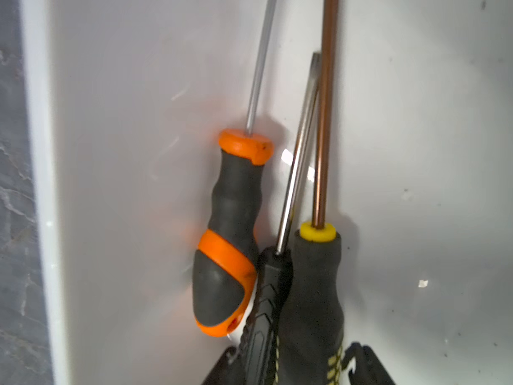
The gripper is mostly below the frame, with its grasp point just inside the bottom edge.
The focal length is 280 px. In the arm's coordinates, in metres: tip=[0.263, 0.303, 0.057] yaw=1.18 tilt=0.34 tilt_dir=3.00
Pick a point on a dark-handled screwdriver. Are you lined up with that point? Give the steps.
Dark-handled screwdriver: pixel (274, 270)
Where the gripper would land: (298, 348)
Gap right in the picture ≈ -0.011 m
Gap up in the picture ≈ 0.024 m
Picture right, in the arm's axes = (cos(yaw), sin(yaw)) = (cos(1.18), sin(1.18)) = (0.381, 0.925)
Picture up, in the arm's axes = (-sin(yaw), cos(yaw)) = (-0.925, 0.381)
Move = gap right * picture right + gap up * picture up = -0.011 * (0.381, 0.925) + 0.024 * (-0.925, 0.381) = (-0.026, -0.001) m
Goal = tip + move = (0.263, 0.303) + (-0.026, -0.001) = (0.237, 0.302) m
Length of the move = sqrt((-0.026)^2 + (-0.001)^2) = 0.026 m
Lined up (within 0.02 m)? 0.026 >= 0.02, so no
